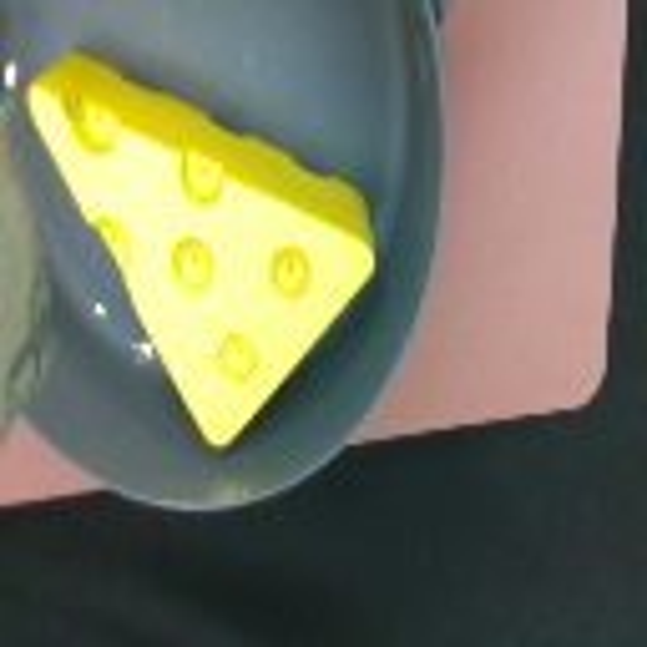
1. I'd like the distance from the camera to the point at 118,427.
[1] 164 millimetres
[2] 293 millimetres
[1]
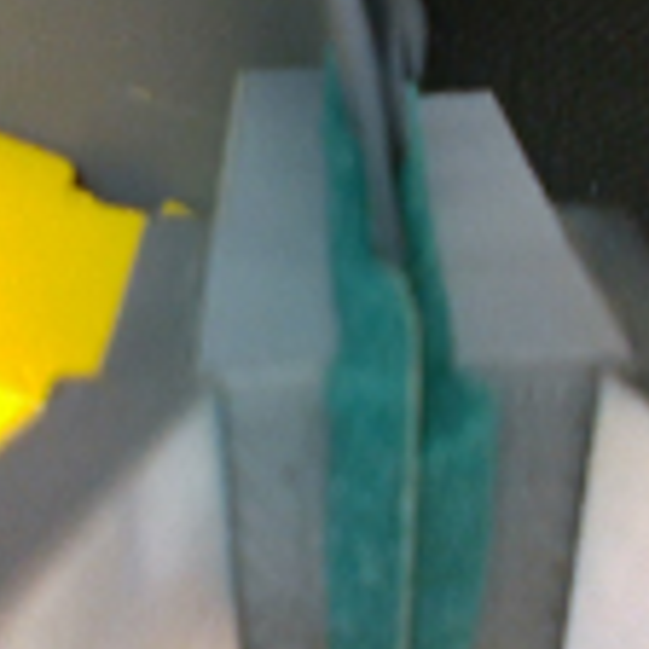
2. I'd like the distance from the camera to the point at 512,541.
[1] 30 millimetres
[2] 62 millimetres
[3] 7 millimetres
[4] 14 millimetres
[2]
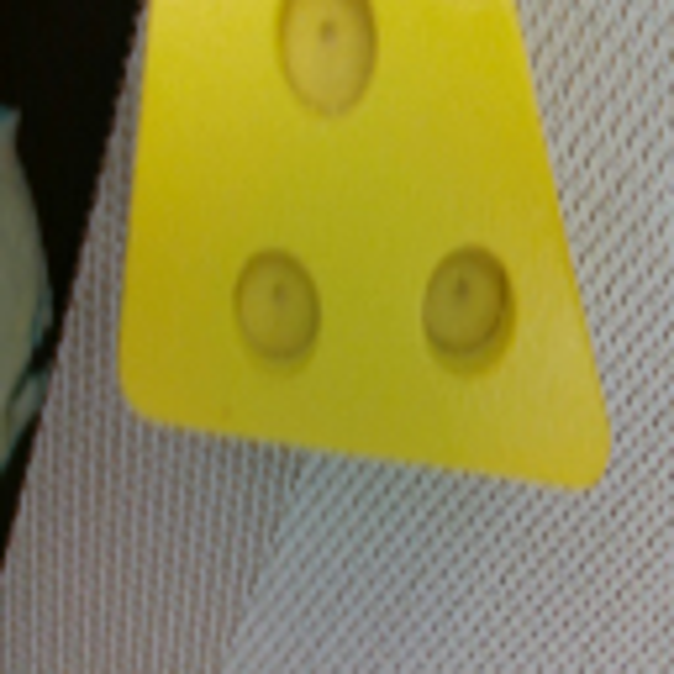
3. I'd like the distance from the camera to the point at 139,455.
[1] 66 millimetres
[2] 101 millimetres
[2]
